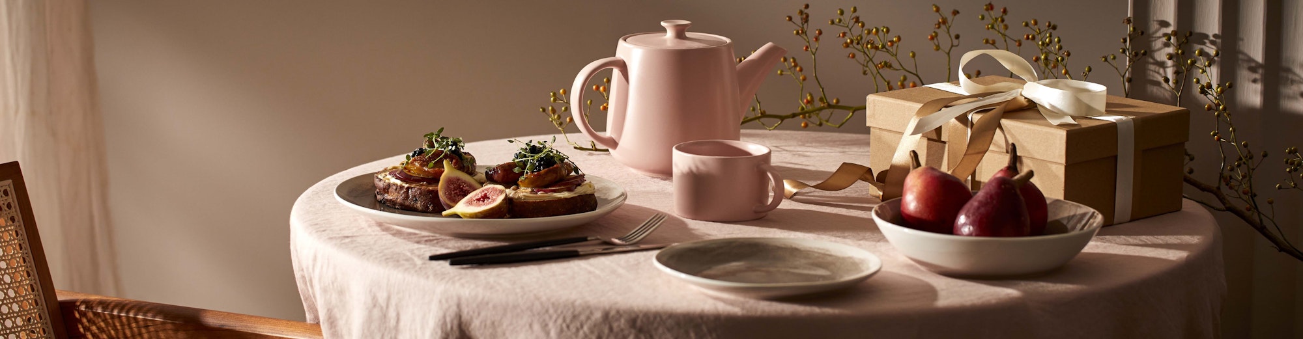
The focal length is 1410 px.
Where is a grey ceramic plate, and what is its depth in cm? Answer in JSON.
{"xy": [470, 228], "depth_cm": 133.3}
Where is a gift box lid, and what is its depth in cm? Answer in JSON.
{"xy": [1042, 131], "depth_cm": 136.2}
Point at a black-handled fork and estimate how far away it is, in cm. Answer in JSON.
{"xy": [560, 241], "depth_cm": 130.9}
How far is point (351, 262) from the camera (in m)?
1.289
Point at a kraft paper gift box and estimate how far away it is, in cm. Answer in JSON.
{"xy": [1051, 150], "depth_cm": 135.9}
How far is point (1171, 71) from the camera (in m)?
1.910
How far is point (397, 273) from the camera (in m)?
1.241
